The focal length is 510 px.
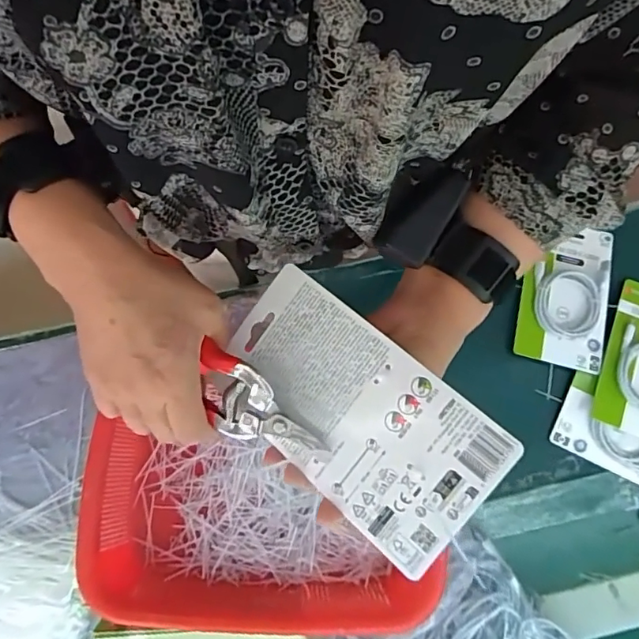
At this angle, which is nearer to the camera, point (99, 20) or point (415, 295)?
point (99, 20)

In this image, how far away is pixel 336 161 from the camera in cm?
28.2

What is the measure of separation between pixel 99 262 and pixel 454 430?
220mm

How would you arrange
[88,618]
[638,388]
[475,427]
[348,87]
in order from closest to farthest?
[348,87], [475,427], [88,618], [638,388]

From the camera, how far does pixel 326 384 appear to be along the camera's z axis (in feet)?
1.068

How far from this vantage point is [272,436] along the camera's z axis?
332 mm

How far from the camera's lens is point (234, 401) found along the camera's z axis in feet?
1.089

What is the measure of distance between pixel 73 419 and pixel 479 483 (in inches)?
18.30

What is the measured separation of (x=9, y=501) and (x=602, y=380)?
0.671m

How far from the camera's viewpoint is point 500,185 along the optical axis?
333mm

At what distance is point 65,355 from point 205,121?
0.458 metres

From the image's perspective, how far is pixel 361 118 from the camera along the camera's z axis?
24.6 centimetres

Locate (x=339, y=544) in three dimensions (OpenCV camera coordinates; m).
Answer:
(0.019, 0.231, 0.544)

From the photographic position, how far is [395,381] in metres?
0.311

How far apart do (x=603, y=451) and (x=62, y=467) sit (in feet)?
1.971

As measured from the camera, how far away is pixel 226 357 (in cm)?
32.2

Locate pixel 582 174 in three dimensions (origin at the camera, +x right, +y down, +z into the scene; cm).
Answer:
(15.6, -8.7, 30.8)

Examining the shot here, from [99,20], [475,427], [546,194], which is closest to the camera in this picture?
[99,20]

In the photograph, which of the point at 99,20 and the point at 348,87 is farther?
the point at 348,87

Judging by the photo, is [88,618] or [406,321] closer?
[406,321]

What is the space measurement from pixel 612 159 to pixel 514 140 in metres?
0.057

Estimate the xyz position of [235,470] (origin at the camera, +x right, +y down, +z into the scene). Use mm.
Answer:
(-90, 158, 549)

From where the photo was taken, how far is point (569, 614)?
0.570 m
